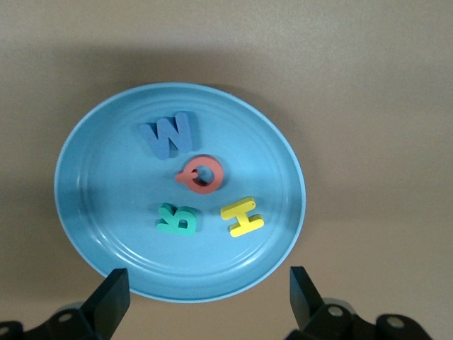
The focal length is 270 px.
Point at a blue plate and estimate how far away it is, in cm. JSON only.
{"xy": [114, 184], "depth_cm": 23.1}
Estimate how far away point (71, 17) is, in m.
0.188
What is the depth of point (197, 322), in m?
0.299
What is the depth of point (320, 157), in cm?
22.8
